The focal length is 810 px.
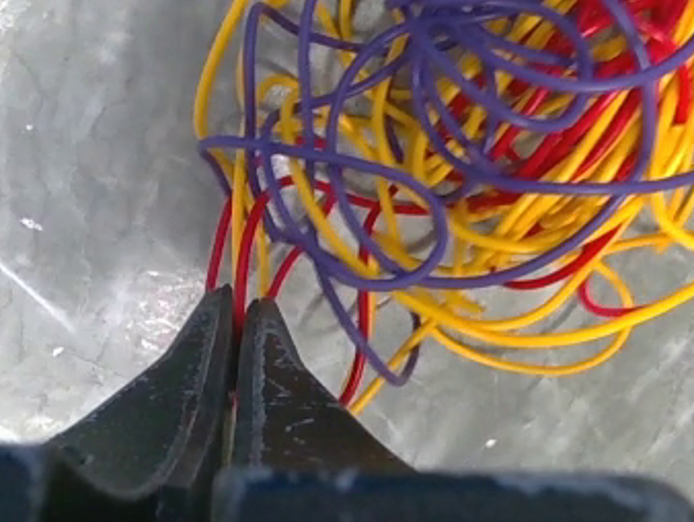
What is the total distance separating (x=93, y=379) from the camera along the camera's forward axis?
0.175 metres

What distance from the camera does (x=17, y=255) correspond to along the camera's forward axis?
160 millimetres

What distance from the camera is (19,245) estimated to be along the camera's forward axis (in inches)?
6.25

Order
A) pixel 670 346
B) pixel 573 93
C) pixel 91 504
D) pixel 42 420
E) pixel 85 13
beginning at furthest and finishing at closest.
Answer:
1. pixel 670 346
2. pixel 42 420
3. pixel 85 13
4. pixel 573 93
5. pixel 91 504

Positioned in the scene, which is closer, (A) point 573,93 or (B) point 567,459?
(A) point 573,93

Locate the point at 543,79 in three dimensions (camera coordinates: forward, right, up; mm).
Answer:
(117, 28, 26)

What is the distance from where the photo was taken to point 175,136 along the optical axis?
0.157 metres

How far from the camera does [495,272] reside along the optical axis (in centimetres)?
13.8

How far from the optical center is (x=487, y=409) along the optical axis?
0.665 feet

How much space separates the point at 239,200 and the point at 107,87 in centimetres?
3.3

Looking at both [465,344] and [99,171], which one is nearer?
[99,171]

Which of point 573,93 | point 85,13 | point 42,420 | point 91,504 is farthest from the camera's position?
point 42,420

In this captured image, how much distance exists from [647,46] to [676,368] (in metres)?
0.113

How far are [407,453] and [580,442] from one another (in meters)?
0.046

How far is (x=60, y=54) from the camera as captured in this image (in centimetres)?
14.6

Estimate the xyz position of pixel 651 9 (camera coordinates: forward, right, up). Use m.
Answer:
(0.124, 0.046, 0.038)

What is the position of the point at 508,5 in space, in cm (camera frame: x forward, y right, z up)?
(11.9, 2.4, 3.8)

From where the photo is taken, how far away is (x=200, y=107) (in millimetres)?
153

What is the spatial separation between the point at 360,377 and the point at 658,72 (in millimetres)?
98

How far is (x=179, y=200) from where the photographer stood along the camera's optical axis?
0.163m

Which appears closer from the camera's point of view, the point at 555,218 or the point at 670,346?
the point at 555,218

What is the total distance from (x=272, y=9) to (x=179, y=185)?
4.0 cm
